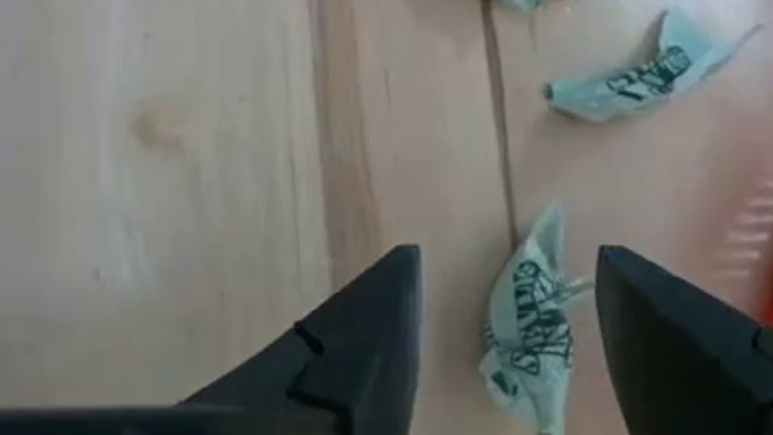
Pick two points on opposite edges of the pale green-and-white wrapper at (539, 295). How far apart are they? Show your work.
Physical size ≈ 5.0 cm
Endpoints: (517, 416), (556, 204)
Apparent size = √((556 − 517)² + (416 − 204)²) = 216 px
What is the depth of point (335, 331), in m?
0.07
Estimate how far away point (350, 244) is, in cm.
14.0
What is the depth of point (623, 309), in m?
0.10
